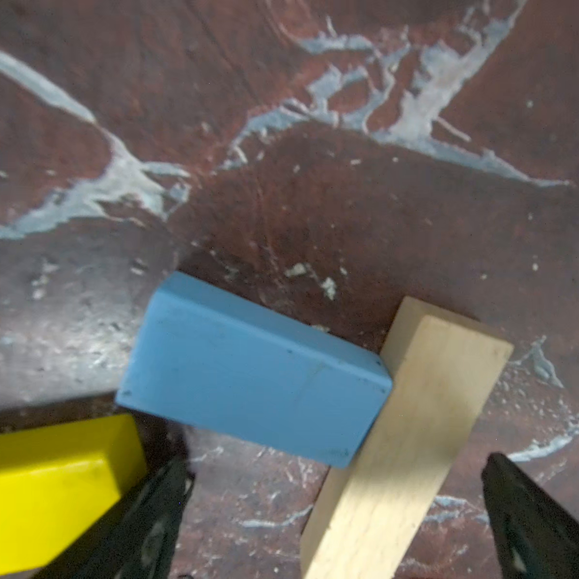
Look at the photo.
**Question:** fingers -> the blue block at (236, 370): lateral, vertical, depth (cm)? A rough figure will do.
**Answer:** 2 centimetres to the left / 4 centimetres up / 0 centimetres back

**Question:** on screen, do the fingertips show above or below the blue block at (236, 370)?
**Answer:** below

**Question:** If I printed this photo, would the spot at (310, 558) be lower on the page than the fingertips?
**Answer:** yes

